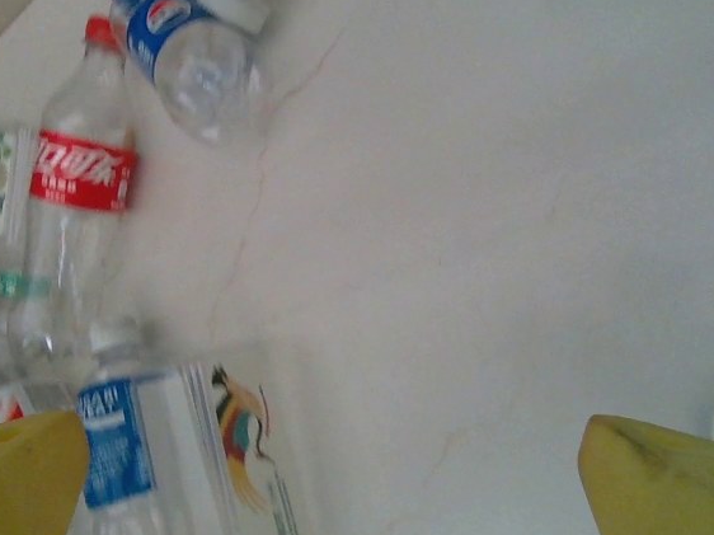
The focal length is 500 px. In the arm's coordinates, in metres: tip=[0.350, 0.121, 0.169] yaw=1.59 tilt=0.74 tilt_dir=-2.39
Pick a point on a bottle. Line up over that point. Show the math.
Bottle: at (197, 60)
Spot straight below the gripper: (512, 353)
Error right in the picture ≈ -0.153 m
Error up in the picture ≈ 0.154 m
Picture right, in the arm's axes = (cos(yaw), sin(yaw)) = (cos(1.59), sin(1.59)) = (-0.019, 1.000)
Picture up, in the arm's axes = (-sin(yaw), cos(yaw)) = (-1.000, -0.019)
Move = error right · picture right + error up · picture up = -0.153 · (-0.019, 1.000) + 0.154 · (-1.000, -0.019) = (-0.151, -0.156) m
Goal = tip + move = (0.350, 0.121) + (-0.151, -0.156) = (0.199, -0.035) m
Length of the move = √((-0.151)² + (-0.156)²) = 0.217 m
Already lined up (within 0.02 m)? 0.217 ≥ 0.02, so no
